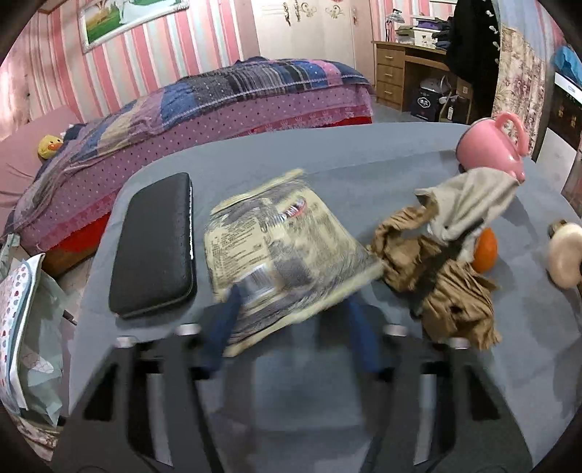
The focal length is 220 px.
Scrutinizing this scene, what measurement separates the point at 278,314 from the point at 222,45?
117.78 inches

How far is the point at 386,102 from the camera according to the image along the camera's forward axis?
1.938 metres

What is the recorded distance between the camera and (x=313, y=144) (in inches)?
9.97

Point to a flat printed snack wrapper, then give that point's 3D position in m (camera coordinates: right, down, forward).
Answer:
[280,250], at (-0.006, 0.011, 0.133)

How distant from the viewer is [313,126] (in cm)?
100.4

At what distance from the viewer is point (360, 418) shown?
81mm

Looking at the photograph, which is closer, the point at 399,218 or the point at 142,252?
the point at 399,218

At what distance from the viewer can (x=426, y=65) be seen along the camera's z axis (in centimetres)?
127.9

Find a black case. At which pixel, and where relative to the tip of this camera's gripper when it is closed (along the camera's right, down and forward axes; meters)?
(155, 247), offset (-0.108, -0.022, 0.026)

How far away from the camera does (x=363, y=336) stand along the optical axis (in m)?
0.075

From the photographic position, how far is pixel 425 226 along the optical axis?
131 mm

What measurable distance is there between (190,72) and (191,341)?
291.6cm

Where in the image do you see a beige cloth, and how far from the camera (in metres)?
(469, 203), 0.116 metres

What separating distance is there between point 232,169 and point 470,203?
0.226 metres

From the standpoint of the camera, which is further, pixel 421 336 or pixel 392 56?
pixel 392 56

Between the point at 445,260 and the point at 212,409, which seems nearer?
the point at 212,409

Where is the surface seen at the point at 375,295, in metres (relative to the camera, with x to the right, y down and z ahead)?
(0.053, 0.040, 0.129)

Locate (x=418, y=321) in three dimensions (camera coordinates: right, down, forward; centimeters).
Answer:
(7.7, 5.4, 11.2)

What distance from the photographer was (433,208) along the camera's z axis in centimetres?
11.1

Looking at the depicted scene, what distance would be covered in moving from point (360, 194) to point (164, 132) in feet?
2.769
